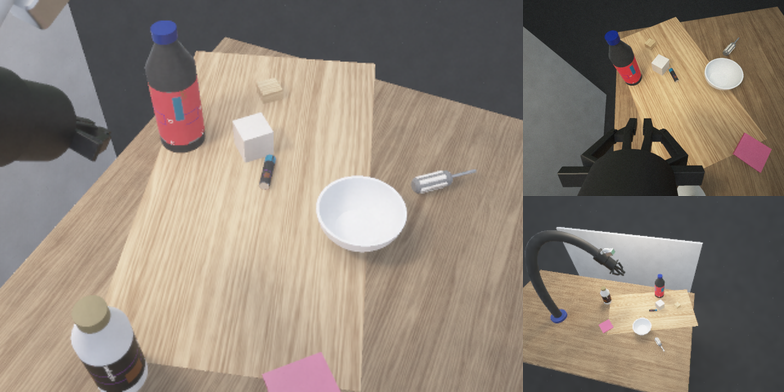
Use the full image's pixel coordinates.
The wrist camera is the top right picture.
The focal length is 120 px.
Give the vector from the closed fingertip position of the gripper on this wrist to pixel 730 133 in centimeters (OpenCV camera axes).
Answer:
(22.3, 6.5, 17.4)

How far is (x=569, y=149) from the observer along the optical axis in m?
0.624

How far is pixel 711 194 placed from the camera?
28.8 centimetres

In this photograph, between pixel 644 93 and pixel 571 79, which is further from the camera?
pixel 571 79

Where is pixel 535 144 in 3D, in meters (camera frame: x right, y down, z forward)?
(-0.453, 0.179, 0.469)

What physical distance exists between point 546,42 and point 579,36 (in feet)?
1.346

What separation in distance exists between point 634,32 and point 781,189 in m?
0.644

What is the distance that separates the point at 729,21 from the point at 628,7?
1.465 meters

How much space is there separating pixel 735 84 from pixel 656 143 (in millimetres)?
279

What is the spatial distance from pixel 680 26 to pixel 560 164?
802 millimetres

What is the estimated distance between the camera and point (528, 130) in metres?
0.453

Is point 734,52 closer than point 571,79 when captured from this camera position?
Yes

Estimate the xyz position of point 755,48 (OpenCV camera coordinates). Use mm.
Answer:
(346, -168, 415)

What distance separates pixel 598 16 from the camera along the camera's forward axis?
1.522 meters

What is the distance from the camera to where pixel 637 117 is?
37.4cm

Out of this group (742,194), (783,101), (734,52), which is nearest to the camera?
(742,194)

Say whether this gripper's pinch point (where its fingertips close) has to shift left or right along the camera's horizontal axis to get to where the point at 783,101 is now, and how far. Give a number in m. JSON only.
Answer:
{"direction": "right", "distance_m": 0.382}

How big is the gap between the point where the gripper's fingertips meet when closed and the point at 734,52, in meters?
0.433

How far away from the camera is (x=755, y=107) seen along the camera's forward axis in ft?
1.136

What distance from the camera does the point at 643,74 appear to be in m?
0.427

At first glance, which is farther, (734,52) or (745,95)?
(734,52)

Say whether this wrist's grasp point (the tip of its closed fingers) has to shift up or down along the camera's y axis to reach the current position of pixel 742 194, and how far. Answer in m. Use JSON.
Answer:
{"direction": "down", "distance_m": 0.191}

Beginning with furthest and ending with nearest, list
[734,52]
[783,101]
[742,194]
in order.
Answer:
[734,52] → [783,101] → [742,194]

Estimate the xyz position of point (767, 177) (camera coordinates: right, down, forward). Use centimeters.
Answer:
(26.6, 18.7, 28.7)

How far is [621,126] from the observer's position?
0.369 m

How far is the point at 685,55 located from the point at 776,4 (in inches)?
65.08

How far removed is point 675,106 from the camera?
0.373 meters
